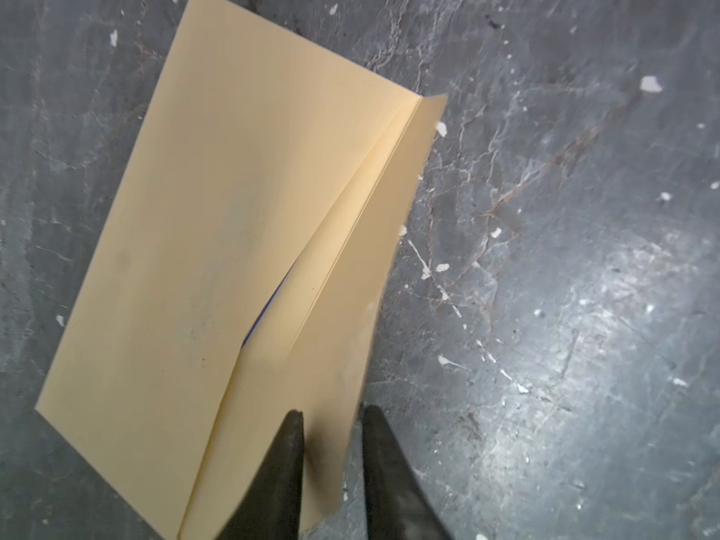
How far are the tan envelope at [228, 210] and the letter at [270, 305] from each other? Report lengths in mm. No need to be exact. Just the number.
42
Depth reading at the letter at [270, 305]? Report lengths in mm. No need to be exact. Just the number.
124
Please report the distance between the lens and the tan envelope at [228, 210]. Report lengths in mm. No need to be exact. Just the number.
124
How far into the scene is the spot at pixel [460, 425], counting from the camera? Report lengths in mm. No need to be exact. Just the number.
118
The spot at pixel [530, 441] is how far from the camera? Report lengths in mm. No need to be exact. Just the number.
114
